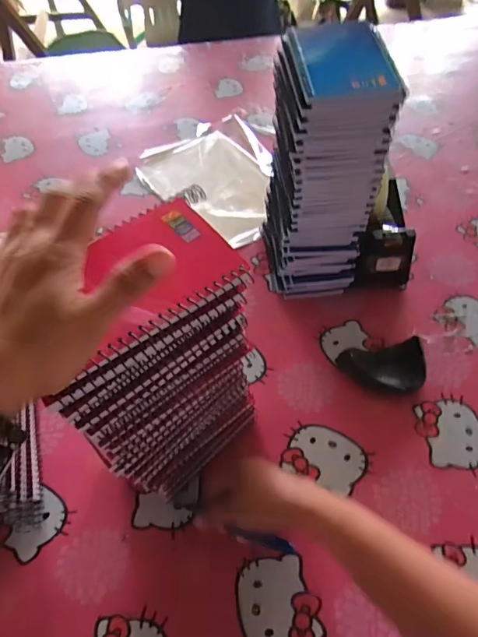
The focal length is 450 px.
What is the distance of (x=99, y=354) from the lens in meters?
0.242

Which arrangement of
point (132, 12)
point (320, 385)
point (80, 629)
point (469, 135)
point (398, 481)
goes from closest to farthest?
point (80, 629), point (398, 481), point (320, 385), point (469, 135), point (132, 12)

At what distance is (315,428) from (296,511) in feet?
0.519

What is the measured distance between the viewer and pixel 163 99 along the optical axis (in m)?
0.917

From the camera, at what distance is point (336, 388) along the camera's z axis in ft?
1.749

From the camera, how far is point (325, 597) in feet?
1.365

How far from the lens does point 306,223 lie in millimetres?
506

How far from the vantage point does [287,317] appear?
1.969 ft

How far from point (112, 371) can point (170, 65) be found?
3.133 ft

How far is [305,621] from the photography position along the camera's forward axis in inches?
16.04

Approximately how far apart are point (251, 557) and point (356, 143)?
410 millimetres

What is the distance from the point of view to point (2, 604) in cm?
41.4

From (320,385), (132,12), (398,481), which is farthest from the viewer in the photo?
(132,12)

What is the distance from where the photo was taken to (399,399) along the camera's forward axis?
0.516m

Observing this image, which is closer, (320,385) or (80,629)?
(80,629)

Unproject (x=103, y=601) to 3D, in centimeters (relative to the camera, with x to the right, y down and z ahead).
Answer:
(-12.5, 26.1, 41.6)

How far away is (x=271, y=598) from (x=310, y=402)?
0.203 meters

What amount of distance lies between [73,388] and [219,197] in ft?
1.841

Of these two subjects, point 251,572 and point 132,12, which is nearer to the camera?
point 251,572

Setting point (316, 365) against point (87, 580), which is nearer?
point (87, 580)

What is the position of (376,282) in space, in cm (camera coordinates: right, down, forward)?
(19.2, -5.1, 63.2)

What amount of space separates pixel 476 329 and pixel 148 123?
0.681 metres

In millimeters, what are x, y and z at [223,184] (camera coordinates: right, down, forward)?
(-25, -223, 749)
